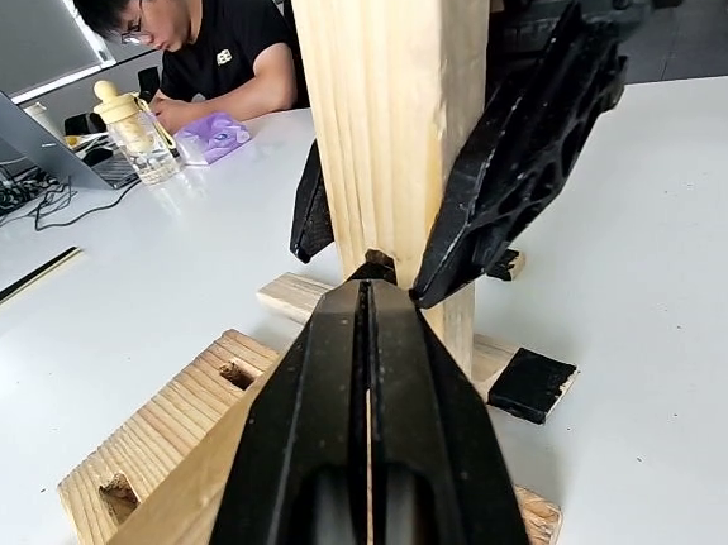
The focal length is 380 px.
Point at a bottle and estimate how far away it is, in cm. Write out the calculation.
Pixel: (131, 127)
Endpoints: (116, 142), (153, 115)
Apparent size = √((153 − 116)² + (142 − 115)²) = 46 px
True size ≈ 8.3 cm
Depth = focal length × true size / apparent size = 380 × 8.3 / 46 = 68.6 cm
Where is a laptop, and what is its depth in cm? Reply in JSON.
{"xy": [1, 115], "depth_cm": 75.8}
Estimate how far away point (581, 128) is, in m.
0.12
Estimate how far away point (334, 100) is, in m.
0.11
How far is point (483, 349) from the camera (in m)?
0.21
